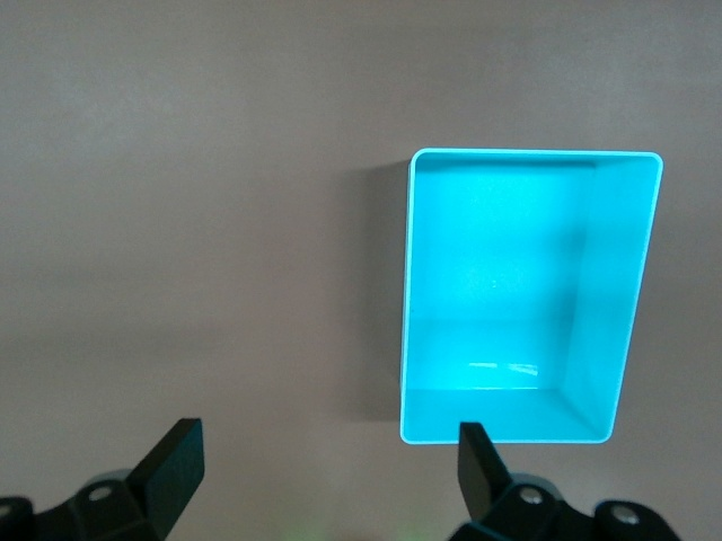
Quick one: depth of the spot at pixel (248, 198)?
(a) 2043 mm
(b) 510 mm
(c) 1021 mm
(d) 255 mm
(b)
Camera-to-spot at pixel (45, 221) range?
(a) 1064 mm
(b) 514 mm
(b)
camera-to-spot at pixel (272, 521) minus camera-to-spot at pixel (580, 222)?
(a) 56 mm
(b) 240 mm
(c) 500 mm
(d) 116 mm
(d)
Taking 1000 mm as the threshold, is the spot at pixel (272, 364) beyond it from the camera?
(a) No
(b) Yes
(a)
Give me the depth of the spot at pixel (265, 238).
(a) 523 mm
(b) 113 mm
(c) 243 mm
(a)
How far off is the spot at pixel (513, 324) from whoever took this picture?
(a) 557 mm
(b) 1127 mm
(c) 2278 mm
(a)
How far is the spot at pixel (265, 238) away from the spot at pixel (513, 324)?
(a) 212 mm
(b) 329 mm
(b)
